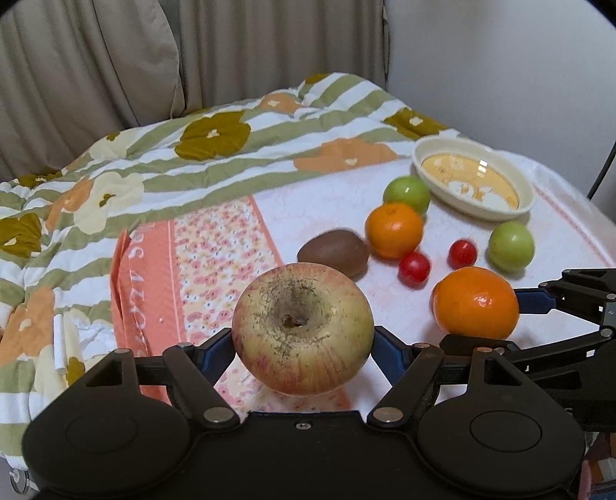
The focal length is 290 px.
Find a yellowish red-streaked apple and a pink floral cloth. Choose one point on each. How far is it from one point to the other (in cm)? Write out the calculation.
Yellowish red-streaked apple: at (302, 328), depth ≈ 12.3 cm
Pink floral cloth: at (216, 253), depth ≈ 29.9 cm
Offset across the image ≈ 10.2 cm
Depth offset = 29.9 - 12.3 = 17.6 cm
Total distance = √(offset across the image² + depth offset²) = √(10.2² + 17.6²) = 20.3 cm
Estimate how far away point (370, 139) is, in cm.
77.5
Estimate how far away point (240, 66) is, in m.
1.05
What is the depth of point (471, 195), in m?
0.34
